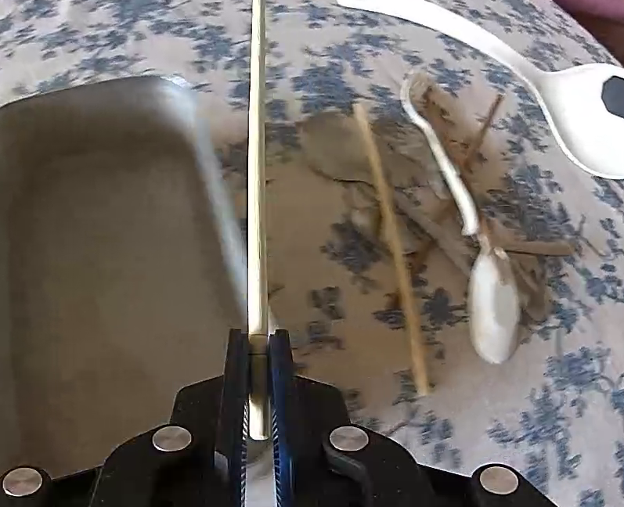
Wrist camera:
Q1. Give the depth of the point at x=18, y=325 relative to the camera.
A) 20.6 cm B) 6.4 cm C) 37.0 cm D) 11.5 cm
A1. A

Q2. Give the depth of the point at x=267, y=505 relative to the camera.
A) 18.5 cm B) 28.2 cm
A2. A

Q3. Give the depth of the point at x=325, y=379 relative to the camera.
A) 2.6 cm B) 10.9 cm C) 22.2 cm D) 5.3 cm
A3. C

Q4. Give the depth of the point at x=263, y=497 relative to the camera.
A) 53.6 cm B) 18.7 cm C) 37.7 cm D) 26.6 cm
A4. B

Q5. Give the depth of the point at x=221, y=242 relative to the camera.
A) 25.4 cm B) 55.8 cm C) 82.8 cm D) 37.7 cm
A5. A

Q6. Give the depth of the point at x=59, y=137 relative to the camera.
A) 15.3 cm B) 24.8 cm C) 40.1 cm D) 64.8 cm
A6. B

